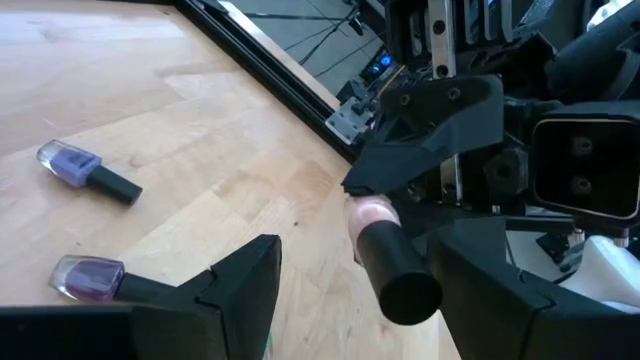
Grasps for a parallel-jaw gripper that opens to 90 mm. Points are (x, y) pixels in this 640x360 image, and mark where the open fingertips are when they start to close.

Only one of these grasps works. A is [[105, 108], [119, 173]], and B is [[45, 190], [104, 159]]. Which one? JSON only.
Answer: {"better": "B", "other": "misses"}

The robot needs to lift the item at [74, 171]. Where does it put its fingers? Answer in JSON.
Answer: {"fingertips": [[20, 147], [148, 205]]}

